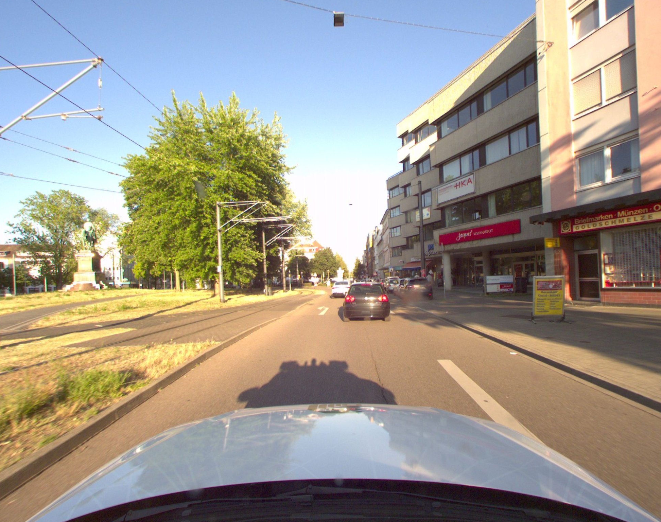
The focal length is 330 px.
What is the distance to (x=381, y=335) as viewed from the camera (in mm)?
9070

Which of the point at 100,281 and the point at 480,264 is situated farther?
the point at 100,281

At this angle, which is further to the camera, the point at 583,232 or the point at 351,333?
the point at 583,232

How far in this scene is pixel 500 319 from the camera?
10.9 metres

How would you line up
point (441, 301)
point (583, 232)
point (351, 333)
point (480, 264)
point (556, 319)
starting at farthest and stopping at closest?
1. point (480, 264)
2. point (441, 301)
3. point (583, 232)
4. point (556, 319)
5. point (351, 333)

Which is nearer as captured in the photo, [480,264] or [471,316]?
[471,316]

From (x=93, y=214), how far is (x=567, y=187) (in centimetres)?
8931

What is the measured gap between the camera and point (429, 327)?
10235 millimetres

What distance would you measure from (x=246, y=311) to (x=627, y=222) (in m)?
16.5

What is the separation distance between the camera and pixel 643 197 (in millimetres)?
10555

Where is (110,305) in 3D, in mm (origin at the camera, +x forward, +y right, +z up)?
(22405, -15100, -3031)

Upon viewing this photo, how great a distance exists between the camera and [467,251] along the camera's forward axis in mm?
32026

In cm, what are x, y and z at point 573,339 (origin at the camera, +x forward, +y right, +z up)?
(745, 552, -179)

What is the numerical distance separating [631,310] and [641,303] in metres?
0.95

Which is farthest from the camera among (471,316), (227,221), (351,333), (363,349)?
(227,221)

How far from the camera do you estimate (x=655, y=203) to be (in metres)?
11.2

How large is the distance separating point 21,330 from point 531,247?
109ft

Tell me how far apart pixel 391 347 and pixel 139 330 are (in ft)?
28.9

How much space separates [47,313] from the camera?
17.7m

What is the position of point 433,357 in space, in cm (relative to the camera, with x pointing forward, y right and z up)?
(631, 199, -187)

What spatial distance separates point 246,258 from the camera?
2543 cm

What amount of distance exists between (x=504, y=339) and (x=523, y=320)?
3.62m

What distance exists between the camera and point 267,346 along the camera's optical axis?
7817 millimetres
